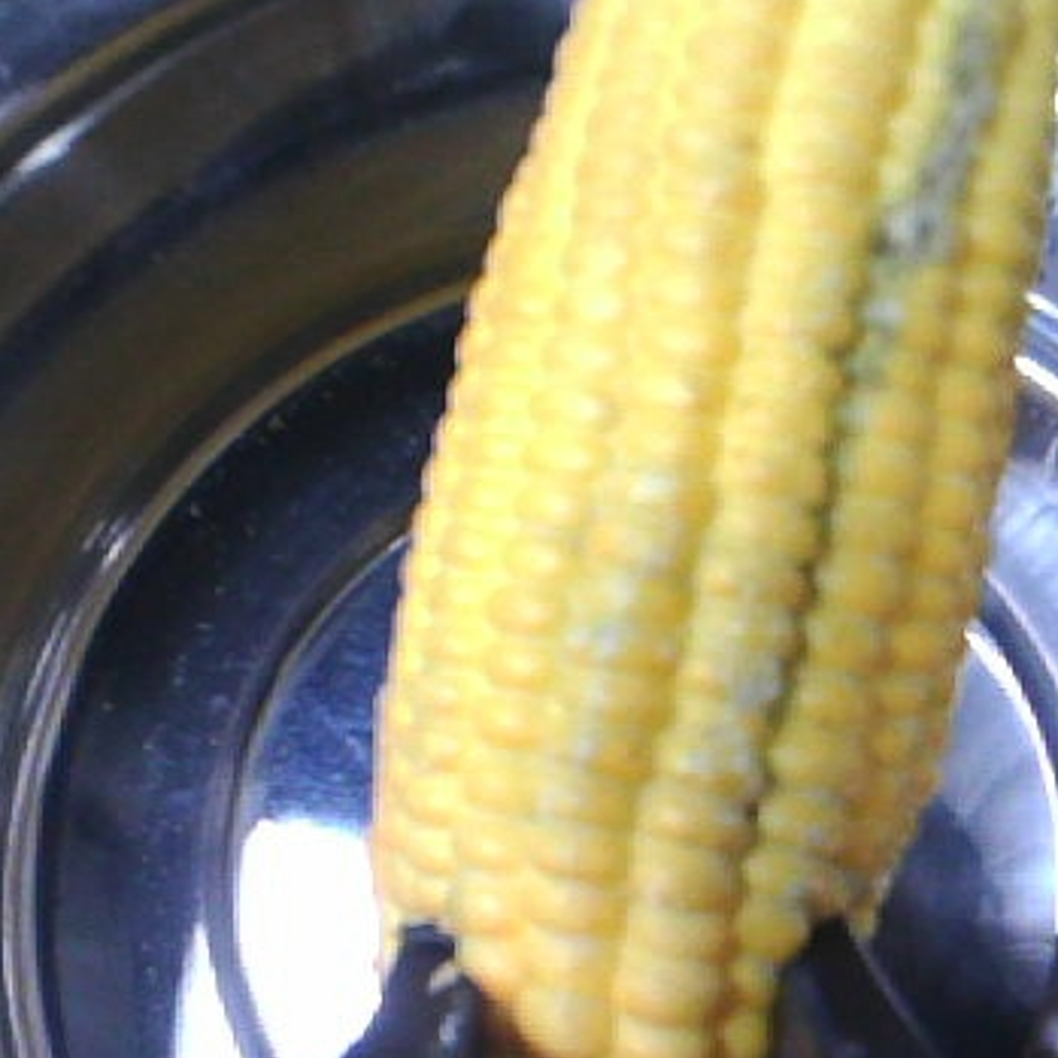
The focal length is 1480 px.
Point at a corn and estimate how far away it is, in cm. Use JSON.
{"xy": [695, 568], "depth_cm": 9.3}
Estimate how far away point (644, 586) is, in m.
0.094
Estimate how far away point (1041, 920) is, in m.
0.203
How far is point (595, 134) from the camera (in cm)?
10.2
